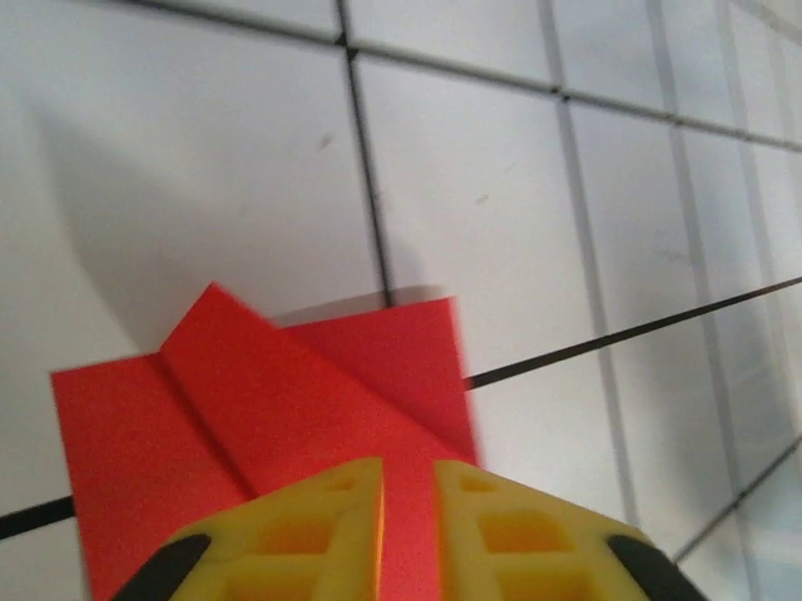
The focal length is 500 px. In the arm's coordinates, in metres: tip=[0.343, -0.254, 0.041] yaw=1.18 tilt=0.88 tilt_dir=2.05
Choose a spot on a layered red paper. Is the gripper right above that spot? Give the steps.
Layered red paper: pixel (246, 406)
Spot straight below the gripper: (325, 464)
Gap right in the image ~ -0.020 m
Gap up in the image ~ 0.014 m
Image right, in the arm's axes = (cos(yaw), sin(yaw)) = (cos(1.18), sin(1.18)) = (0.381, 0.925)
Image up, in the arm's axes = (-sin(yaw), cos(yaw)) = (-0.925, 0.381)
Move = gap right * image right + gap up * image up = -0.020 * (0.381, 0.925) + 0.014 * (-0.925, 0.381) = (-0.021, -0.013) m
Goal = tip + move = (0.343, -0.254) + (-0.021, -0.013) = (0.322, -0.267) m
Length of the move = sqrt((-0.021)**2 + (-0.013)**2) = 0.025 m
Lined up (within 0.02 m)? 0.025 >= 0.02, so no
